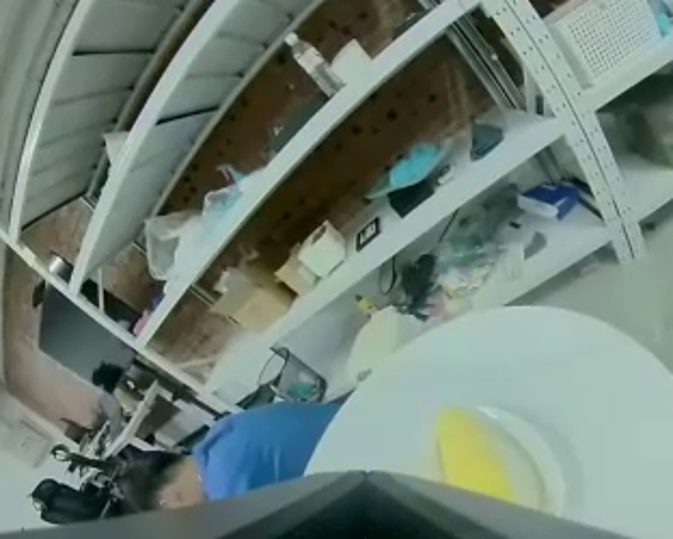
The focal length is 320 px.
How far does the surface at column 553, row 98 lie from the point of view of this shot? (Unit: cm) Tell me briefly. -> 73.1 cm.
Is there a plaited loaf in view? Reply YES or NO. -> NO
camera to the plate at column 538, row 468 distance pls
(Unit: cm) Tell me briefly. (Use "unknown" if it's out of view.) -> About 22.0 cm from the camera.
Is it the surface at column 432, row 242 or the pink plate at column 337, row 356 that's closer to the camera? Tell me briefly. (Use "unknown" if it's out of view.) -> unknown
